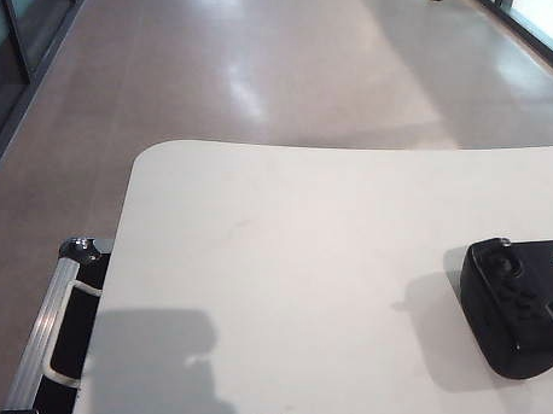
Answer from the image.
[INFO] camera-to-surface at (x=60, y=47) distance: 8.6 ft
[INFO] z offset the surface at (x=477, y=82) from the surface at (x=469, y=270): 6.6 ft
[INFO] camera depth of the surface at (x=251, y=237): 1.5 ft
[INFO] the surface at (x=419, y=369) camera distance: 1.2 ft
[INFO] foreground pick, the surface at (x=199, y=57) vs the surface at (x=202, y=7): the surface at (x=199, y=57)
